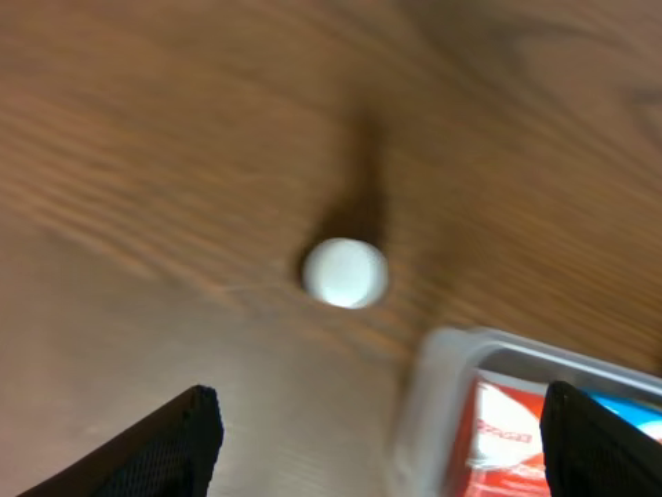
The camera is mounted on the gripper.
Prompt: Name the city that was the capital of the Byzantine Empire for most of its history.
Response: Constantinople

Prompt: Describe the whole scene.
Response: A small, round white object sits on a brown wooden surface and casts a dark shadow. In the bottom right corner is part of a pale container with red, white and blue items inside. Two black gripper fingers show at the lower edges, and the picture is rather blurry.

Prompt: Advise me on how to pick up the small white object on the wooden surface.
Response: Centre the gripper over it and close the fingers slowly and gently, as it's small and could roll or slip away.

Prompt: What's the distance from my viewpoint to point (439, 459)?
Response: ~30.1 cm

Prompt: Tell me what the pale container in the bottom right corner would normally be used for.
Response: It would normally be used for holding and keeping smaller items together.

